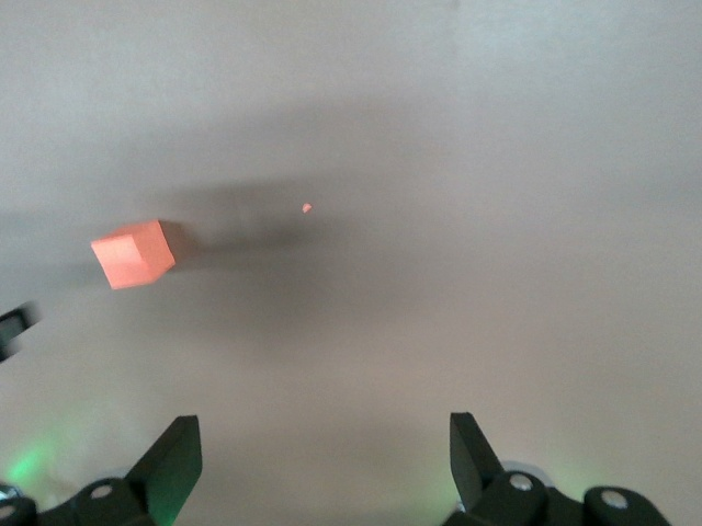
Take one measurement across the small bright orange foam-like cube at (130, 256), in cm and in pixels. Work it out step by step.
Real size: about 8.0 cm
Edges: (103, 268), (165, 243)
Size in pixels = sqrt((165 - 103)^2 + (268 - 243)^2) = 67 px
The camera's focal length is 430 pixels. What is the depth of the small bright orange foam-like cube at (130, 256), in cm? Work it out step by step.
Depth = focal length * real size / size in pixels = 430 * 8.0 / 67 = 51.3 cm
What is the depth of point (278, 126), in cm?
48.6
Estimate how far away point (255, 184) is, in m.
0.520
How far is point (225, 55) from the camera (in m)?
0.462
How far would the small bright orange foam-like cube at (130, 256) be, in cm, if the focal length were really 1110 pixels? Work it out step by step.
Depth = focal length * real size / size in pixels = 1110 * 8.0 / 67 = 132.5 cm
